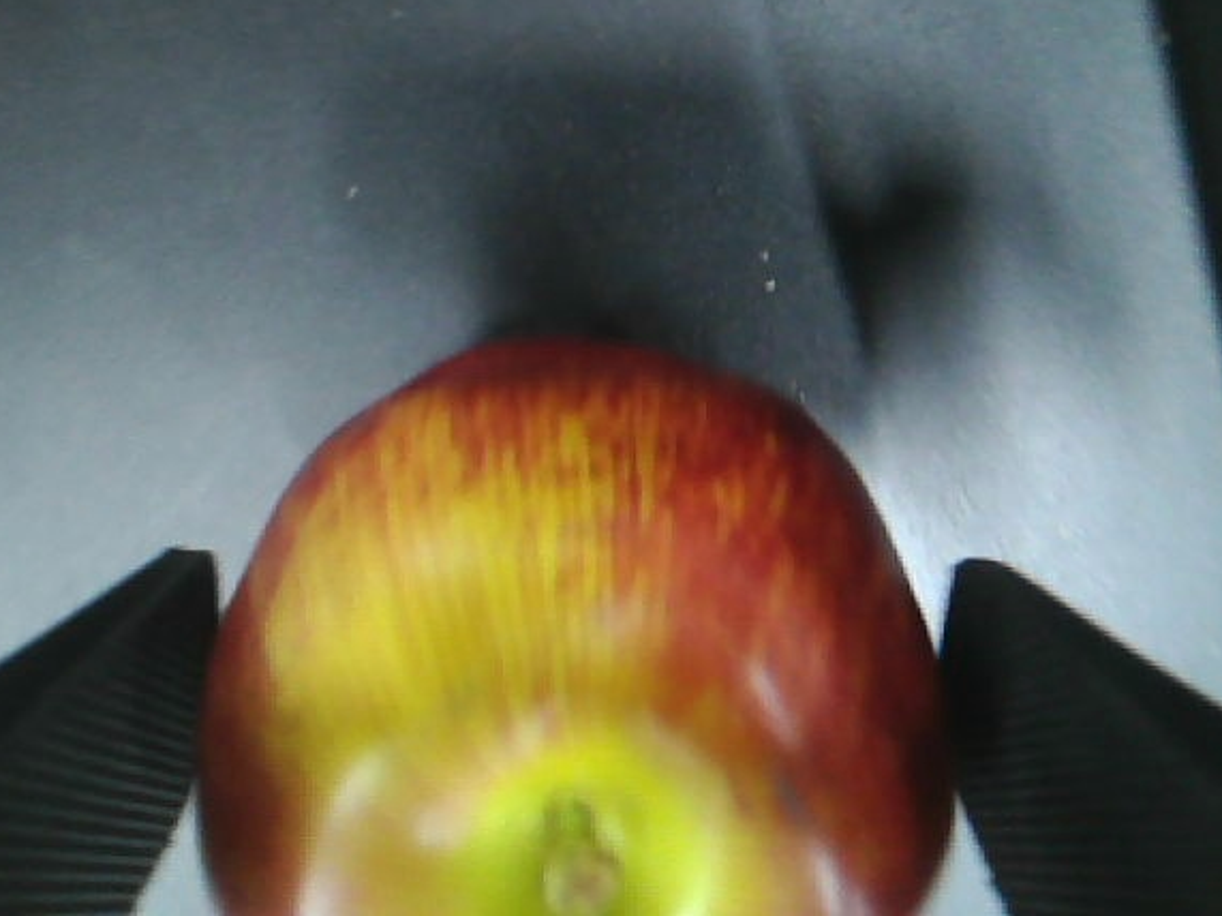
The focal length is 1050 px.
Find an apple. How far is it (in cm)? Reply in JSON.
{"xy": [574, 647], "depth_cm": 8.6}
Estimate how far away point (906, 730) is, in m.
0.093
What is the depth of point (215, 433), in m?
0.170
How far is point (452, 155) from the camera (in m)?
0.154
